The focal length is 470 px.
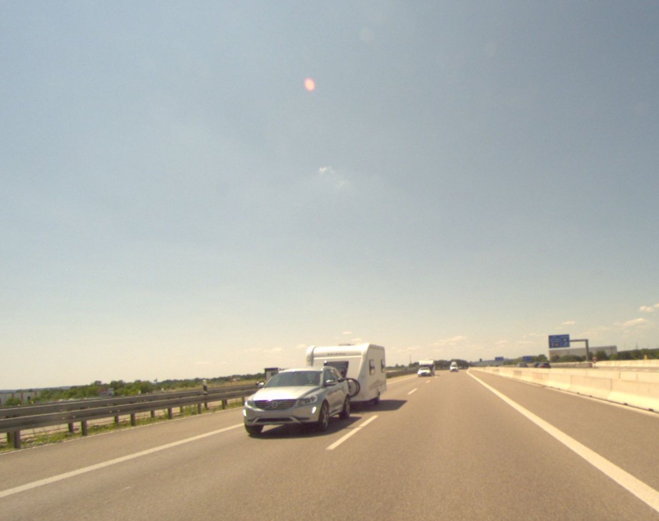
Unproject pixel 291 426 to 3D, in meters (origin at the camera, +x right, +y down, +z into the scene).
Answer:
(-0.87, 3.80, 10.98)

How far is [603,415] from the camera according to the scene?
37.6ft

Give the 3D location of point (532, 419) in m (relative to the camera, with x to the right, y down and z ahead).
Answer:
(5.62, 4.31, 11.89)

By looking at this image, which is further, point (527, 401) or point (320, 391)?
point (527, 401)

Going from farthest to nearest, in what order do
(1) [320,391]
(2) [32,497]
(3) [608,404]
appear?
(3) [608,404], (1) [320,391], (2) [32,497]

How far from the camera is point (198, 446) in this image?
37.1 ft

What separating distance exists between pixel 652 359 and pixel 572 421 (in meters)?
72.3

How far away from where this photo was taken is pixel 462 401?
1842 centimetres

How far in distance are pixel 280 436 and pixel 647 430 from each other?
8.85 m

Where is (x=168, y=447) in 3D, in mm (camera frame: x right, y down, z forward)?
(-3619, 4318, 11463)

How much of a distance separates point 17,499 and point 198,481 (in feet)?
7.55

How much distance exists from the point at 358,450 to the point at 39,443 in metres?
9.54

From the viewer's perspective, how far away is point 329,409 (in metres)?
12.0

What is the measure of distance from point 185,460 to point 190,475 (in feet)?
5.57

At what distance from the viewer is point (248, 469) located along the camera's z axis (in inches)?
321

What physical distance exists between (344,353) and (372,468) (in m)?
10.4

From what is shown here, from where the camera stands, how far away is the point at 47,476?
9074 millimetres

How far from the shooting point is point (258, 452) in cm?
983

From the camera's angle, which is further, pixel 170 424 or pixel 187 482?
pixel 170 424

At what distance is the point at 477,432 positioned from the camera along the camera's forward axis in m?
10.3

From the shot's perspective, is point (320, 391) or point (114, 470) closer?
point (114, 470)

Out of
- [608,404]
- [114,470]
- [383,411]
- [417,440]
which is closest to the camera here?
[114,470]

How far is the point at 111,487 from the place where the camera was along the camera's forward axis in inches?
304
